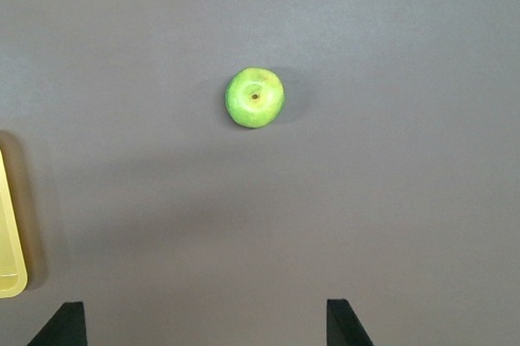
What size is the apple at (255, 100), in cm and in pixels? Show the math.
Actual span ~ 7.7 cm
Edges: (255, 68), (255, 127)
Span in the image = 127 - 68 = 59 px
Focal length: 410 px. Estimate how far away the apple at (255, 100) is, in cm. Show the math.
Distance = focal length * actual span / span in the image = 410 * 7.7 / 59 = 53.5 cm
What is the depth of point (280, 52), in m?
0.58
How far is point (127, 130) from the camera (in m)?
0.61
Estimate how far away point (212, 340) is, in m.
0.67
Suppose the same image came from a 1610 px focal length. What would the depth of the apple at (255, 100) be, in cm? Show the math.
Distance = focal length * actual span / span in the image = 1610 * 7.7 / 59 = 210.1 cm
